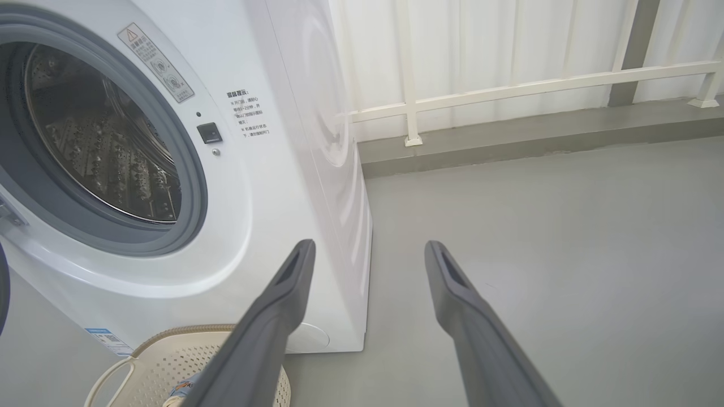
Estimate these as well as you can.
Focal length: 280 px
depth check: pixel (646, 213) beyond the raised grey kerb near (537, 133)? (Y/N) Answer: N
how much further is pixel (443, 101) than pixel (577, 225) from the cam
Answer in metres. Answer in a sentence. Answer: The camera's distance to pixel (443, 101) is greater than its distance to pixel (577, 225) by 0.396 m.
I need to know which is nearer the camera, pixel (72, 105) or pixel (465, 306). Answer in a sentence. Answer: The nearer to the camera, of pixel (72, 105) and pixel (465, 306), is pixel (465, 306).
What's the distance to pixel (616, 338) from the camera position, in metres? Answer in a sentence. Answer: Pixel (616, 338) is at a depth of 0.483 m.
